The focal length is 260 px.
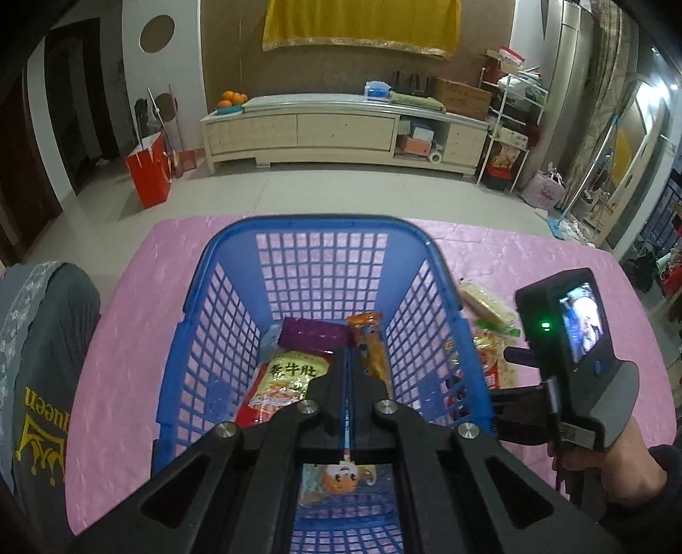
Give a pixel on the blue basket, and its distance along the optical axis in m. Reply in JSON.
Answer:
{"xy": [316, 239], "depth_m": 0.208}

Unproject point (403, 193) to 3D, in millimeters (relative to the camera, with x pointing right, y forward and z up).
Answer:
(300, 1267, 477)

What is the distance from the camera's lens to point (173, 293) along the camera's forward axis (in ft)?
0.96

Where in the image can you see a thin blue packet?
(346, 409)

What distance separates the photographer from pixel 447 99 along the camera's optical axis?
1130 mm

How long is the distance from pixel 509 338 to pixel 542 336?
7.18 inches

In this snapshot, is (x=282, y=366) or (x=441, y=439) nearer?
(x=441, y=439)

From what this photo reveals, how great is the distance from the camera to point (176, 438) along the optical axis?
97 millimetres

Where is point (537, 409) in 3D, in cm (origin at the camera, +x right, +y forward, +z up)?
(11.7, 11.3, -7.5)

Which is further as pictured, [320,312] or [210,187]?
[210,187]

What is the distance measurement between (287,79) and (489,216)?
4.825 ft

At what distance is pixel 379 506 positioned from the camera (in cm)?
16.3

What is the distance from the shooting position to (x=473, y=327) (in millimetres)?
286

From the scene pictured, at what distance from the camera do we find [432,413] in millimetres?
158

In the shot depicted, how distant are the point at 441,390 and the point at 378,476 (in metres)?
0.08

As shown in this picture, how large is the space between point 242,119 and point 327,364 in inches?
55.91

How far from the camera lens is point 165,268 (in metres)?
0.32

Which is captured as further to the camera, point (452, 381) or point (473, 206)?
point (473, 206)

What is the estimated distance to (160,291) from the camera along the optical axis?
290 mm
